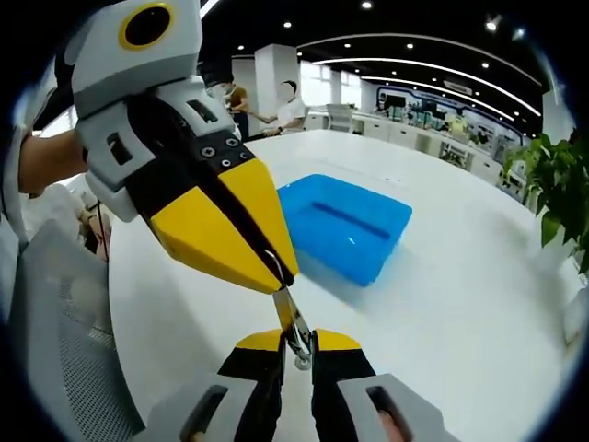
Q1. Estimate how far from the lens pixel <407, 300> is. In cm, please.
A1. 17.7 centimeters

Q2. Can you tell how much farther the camera is from pixel <460, 239> than from pixel <228, 183> in cm?
A2. 18.5 centimeters

Q3. Range to pixel <440, 366> in cm?
A3. 11.2 centimeters

